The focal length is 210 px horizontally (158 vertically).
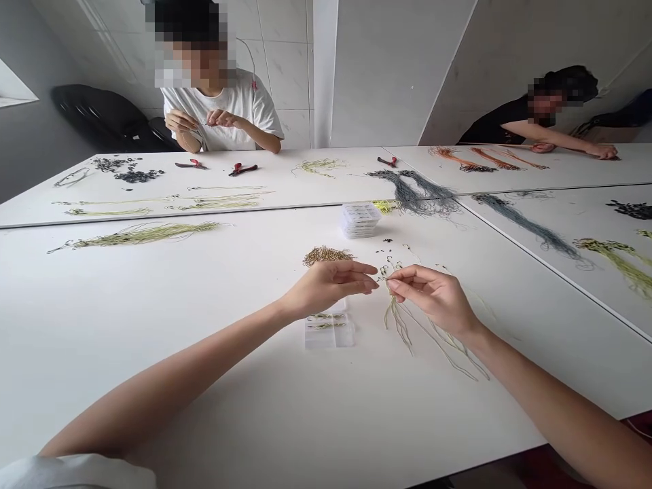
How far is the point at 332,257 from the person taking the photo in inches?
17.28

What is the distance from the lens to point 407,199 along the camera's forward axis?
629 millimetres

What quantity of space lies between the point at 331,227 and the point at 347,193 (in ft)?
0.669

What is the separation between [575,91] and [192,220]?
179.3 cm

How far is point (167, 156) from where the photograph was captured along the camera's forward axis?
0.848 meters

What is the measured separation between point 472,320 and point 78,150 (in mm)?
1682

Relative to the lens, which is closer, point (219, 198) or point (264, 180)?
point (219, 198)

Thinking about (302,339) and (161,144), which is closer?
(302,339)

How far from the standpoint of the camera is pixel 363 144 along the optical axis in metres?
1.000

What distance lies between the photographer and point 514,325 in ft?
1.116

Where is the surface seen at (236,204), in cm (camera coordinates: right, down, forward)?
(-22.9, -13.7, 55.8)

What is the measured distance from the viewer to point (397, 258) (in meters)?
0.447

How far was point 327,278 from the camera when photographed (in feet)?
0.859

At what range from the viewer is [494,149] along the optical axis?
3.471 feet

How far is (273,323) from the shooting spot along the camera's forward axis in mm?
235

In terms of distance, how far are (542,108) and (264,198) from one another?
4.880ft

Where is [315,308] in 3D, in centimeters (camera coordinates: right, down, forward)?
(-1.1, 9.7, 24.6)

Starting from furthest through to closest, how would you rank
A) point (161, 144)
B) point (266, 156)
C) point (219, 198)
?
point (161, 144) → point (266, 156) → point (219, 198)

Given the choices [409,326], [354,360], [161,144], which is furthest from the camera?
[161,144]

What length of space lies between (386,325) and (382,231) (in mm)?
283

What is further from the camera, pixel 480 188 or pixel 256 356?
pixel 480 188

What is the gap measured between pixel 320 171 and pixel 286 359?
731 millimetres

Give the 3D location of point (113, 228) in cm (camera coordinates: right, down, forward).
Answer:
(-48.1, -4.8, 49.5)
